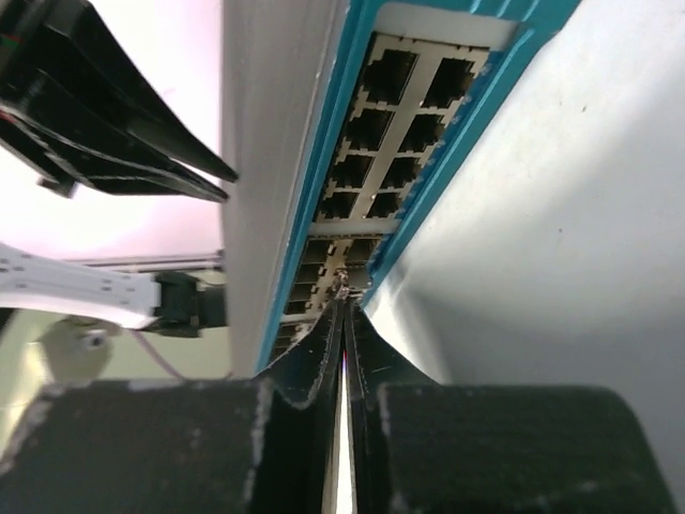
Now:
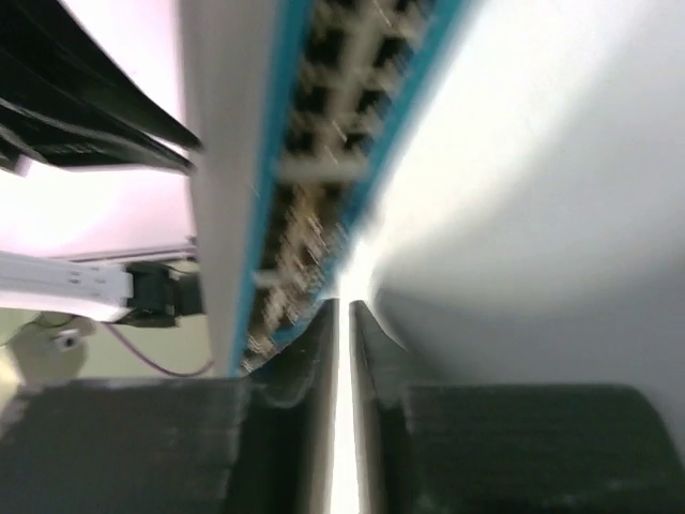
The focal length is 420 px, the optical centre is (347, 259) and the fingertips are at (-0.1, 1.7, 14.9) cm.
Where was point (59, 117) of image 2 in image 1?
[109, 151]
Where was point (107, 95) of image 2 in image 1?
[152, 129]
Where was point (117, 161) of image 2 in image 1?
[156, 188]
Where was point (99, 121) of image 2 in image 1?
[143, 155]
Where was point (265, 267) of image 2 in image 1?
[294, 310]
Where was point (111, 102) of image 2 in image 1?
[155, 135]
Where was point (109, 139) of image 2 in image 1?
[151, 170]
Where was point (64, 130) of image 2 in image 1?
[111, 160]
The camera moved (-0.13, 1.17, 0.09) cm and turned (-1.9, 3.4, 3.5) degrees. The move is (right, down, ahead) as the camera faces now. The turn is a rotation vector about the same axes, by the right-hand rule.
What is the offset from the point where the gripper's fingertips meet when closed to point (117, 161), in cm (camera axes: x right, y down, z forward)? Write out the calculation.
Match in image 1: (156, 188)
Lens distortion: too large to triangulate
Depth ≈ 25.4 cm
Right of the camera ≈ -14.1 cm
Down from the camera ≈ -6.0 cm
Offset = (right, down, depth) - fingertips = (-14.1, -6.0, 25.4) - (-0.1, 1.7, 14.9) = (-14.0, -7.7, 10.5) cm
Is that point where the fingertips would close? no
